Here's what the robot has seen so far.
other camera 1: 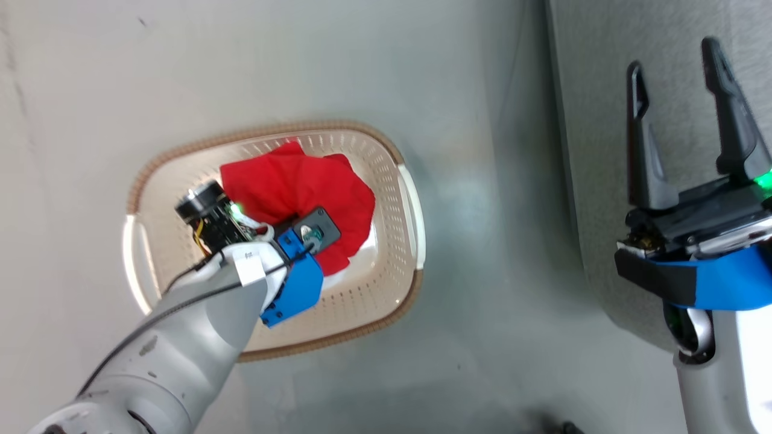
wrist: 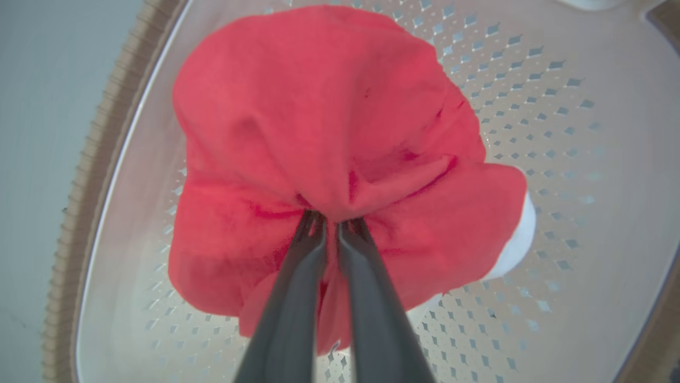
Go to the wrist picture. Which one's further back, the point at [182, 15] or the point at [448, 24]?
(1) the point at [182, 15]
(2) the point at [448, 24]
2
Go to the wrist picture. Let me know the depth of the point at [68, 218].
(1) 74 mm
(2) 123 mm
2
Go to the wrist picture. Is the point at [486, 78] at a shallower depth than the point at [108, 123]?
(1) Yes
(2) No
2
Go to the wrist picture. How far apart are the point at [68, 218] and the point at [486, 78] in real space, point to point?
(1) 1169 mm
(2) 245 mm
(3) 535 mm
2
